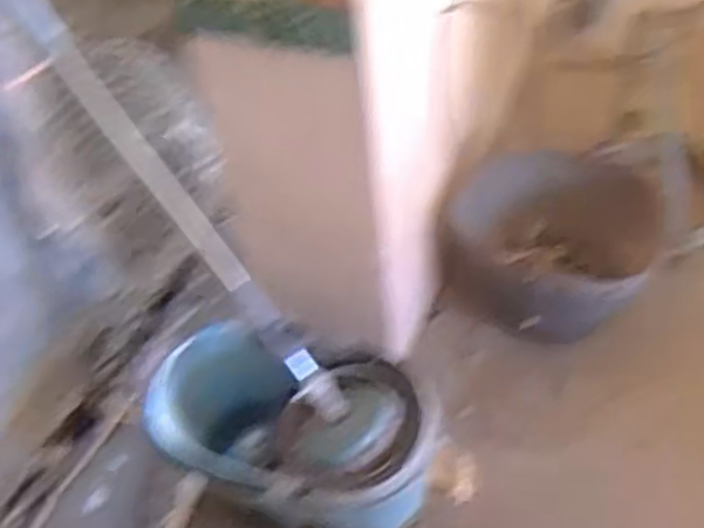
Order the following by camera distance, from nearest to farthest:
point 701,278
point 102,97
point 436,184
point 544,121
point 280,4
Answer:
point 280,4 < point 102,97 < point 436,184 < point 701,278 < point 544,121

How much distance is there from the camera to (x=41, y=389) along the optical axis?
4.777ft

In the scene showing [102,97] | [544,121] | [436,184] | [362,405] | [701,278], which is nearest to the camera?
[102,97]

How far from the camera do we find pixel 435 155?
4.342 feet

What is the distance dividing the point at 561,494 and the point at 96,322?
0.83 metres

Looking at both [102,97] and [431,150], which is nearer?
[102,97]

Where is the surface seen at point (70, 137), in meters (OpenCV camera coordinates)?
(-0.432, -0.194, 1.373)

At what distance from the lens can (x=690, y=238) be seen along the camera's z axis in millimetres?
1516

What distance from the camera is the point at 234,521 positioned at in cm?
136.1

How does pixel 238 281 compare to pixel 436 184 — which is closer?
pixel 238 281

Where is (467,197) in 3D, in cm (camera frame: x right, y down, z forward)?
(19.5, -11.2, 149.0)

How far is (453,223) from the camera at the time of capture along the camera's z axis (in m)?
1.47

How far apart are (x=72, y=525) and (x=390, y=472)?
23.62 inches

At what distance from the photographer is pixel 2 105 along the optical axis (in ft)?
4.00

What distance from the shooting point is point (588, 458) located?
1.35 m

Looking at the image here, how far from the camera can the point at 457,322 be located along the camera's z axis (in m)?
1.51

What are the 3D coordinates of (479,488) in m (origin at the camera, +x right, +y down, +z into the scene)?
(0.196, 0.345, 1.355)

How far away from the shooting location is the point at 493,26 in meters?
1.50

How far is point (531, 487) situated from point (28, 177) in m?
0.88

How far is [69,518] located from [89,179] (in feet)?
1.83

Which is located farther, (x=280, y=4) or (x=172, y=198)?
(x=172, y=198)

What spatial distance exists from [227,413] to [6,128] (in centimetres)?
55.6

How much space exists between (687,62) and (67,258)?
115.4 centimetres
